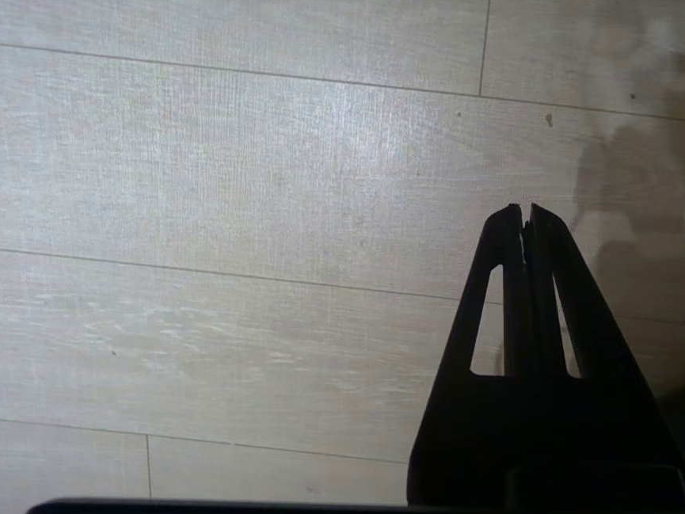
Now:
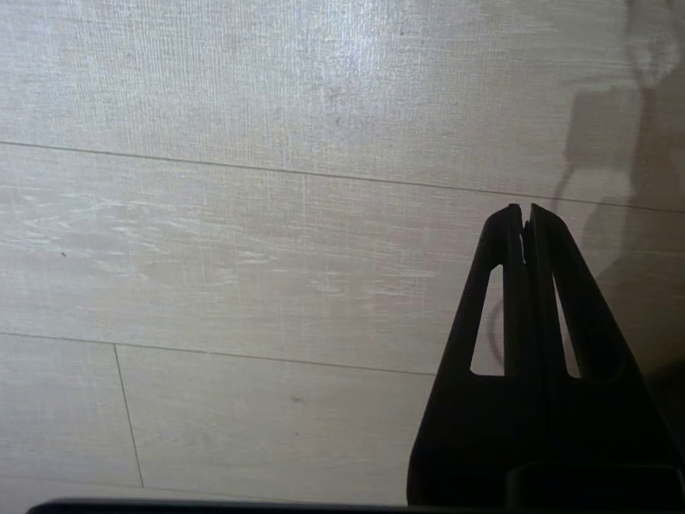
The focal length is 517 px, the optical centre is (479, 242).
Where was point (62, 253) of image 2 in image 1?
[112, 351]
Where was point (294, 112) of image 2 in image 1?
[325, 235]
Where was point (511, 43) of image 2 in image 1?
[508, 183]
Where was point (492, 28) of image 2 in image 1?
[492, 170]
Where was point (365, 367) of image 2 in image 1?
[376, 458]
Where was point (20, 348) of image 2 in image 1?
[60, 438]
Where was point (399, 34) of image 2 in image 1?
[416, 175]
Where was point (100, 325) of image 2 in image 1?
[137, 417]
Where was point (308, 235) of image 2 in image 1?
[331, 338]
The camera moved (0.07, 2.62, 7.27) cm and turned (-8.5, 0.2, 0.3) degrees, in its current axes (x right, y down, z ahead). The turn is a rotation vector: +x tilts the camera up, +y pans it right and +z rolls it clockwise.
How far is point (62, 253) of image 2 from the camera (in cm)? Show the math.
Match in image 1: (112, 351)
Lens distortion: too large to triangulate
Estimated depth ≈ 47.4 cm
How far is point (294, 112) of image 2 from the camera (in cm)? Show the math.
Match in image 1: (325, 235)
Lens distortion: small
With the camera's turn undone = (325, 235) rotated by (8.5, -0.2, -0.3) degrees = (321, 158)
Disparity in y = 158 − 112 = 46 px
Pixels from centre = 158 − 242 = -84 px
Depth = (focal length × move down − pixels from centre × move ahead) ÷ disparity = (517 × 2.62 − (-84) × 7.27) ÷ 46 = (1354.54 − (-610.68)) ÷ 46 = 1965.22 ÷ 46 = 42.7 cm
